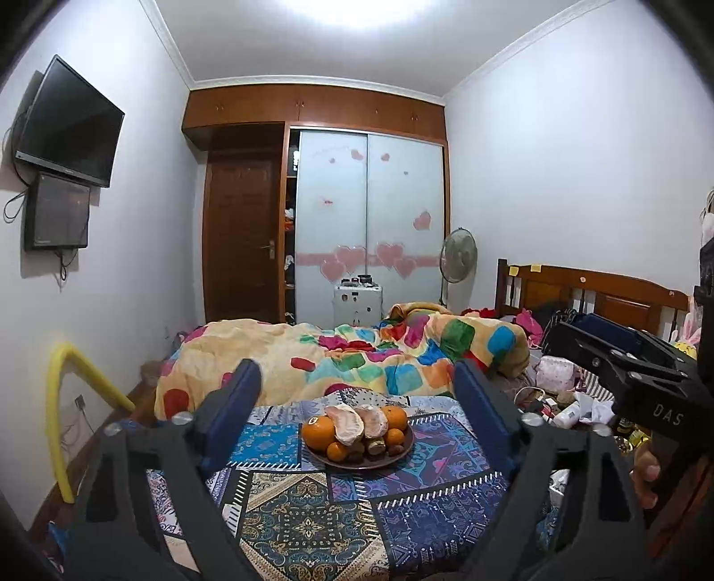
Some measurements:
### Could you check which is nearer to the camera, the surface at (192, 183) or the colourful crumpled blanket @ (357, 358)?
It looks like the colourful crumpled blanket @ (357, 358) is nearer.

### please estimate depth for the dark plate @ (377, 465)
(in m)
Its depth is about 0.356 metres.

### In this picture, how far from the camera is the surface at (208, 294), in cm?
Somewhere near 265.3 centimetres.

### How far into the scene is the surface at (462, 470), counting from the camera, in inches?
Roughly 13.8 inches from the viewpoint.

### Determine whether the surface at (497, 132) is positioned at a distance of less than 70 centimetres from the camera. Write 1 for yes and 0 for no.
0

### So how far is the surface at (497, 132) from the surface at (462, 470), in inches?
Around 84.7 inches, point to point.

